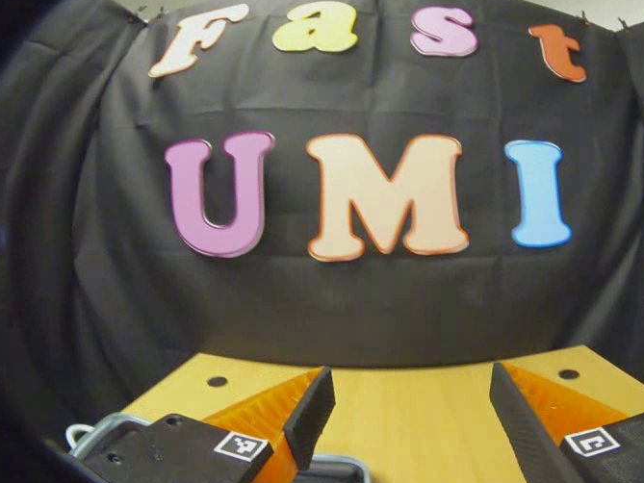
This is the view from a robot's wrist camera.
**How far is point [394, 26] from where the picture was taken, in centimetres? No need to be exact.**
58

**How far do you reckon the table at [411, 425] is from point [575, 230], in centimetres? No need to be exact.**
62

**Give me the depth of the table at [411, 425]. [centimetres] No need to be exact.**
43

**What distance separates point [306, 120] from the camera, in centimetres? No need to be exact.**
62

